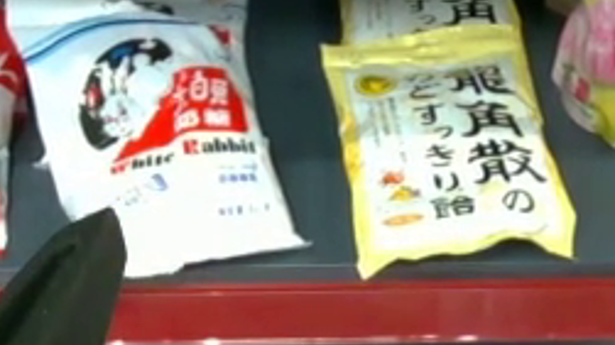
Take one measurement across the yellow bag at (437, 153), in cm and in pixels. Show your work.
Physical size ~ 12.1 cm
Edges: (347, 167), (543, 137)
Size in pixels = sqrt((543 - 347)**2 + (167 - 137)**2) = 198 px
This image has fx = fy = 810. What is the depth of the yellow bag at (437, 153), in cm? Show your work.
Distance = focal length * physical size / size in pixels = 810 * 12.1 / 198 = 49.5 cm
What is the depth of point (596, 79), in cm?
49.9
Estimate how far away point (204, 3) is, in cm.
57.5
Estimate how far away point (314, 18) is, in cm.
58.4
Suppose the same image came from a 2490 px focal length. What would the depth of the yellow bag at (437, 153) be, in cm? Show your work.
Distance = focal length * physical size / size in pixels = 2490 * 12.1 / 198 = 152.2 cm
